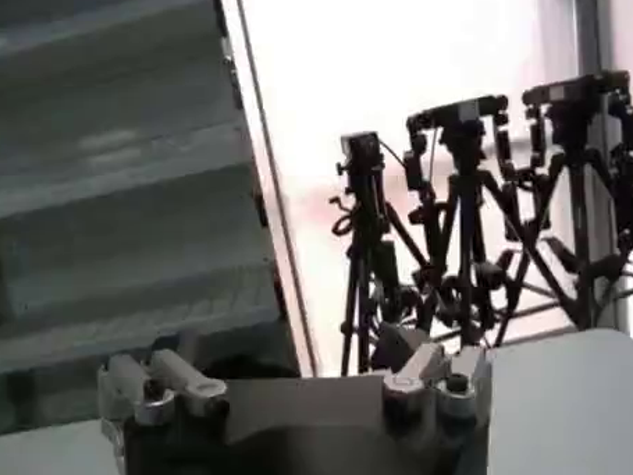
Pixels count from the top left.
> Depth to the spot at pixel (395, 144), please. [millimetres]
Looks like 1546 millimetres.
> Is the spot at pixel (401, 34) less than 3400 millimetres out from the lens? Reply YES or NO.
YES
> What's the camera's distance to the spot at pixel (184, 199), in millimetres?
Maybe 1352 millimetres.
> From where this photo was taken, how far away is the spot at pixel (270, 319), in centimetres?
Around 104.5 centimetres.
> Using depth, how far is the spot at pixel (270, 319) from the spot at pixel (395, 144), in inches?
My estimate is 31.1 inches.
